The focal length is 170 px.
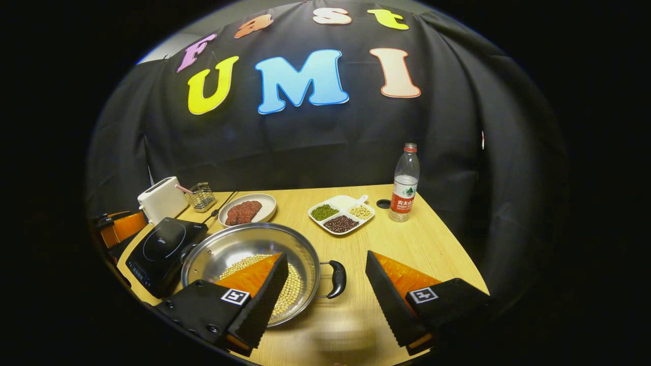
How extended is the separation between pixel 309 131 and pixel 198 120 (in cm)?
58.7

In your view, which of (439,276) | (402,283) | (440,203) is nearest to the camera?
(402,283)

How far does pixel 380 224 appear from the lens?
416mm

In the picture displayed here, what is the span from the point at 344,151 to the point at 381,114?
0.749 ft

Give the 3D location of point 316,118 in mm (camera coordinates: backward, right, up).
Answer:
(-579, -40, 297)

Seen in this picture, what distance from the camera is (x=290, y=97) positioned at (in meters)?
0.540

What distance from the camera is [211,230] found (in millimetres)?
423

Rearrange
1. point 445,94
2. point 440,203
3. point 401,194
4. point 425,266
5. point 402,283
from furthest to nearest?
point 440,203 > point 445,94 > point 401,194 > point 425,266 > point 402,283

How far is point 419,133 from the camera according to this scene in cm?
56.5

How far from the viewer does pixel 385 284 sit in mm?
87

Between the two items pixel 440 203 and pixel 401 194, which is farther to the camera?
pixel 440 203

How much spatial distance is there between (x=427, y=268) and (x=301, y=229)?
33.7cm

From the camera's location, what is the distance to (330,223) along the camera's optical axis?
0.427 metres

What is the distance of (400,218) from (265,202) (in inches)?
18.13

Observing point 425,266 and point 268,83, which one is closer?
point 425,266

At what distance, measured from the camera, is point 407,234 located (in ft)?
1.188

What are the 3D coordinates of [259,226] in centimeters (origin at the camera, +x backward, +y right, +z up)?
(-33.5, -15.0, -10.2)

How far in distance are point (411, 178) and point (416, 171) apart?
2.3 cm

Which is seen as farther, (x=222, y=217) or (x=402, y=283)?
(x=222, y=217)

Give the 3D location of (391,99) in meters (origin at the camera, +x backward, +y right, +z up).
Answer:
(-0.519, 0.256, 0.390)

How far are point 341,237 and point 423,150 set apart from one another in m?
0.531

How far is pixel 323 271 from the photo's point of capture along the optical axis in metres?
0.294

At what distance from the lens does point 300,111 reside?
1.856ft
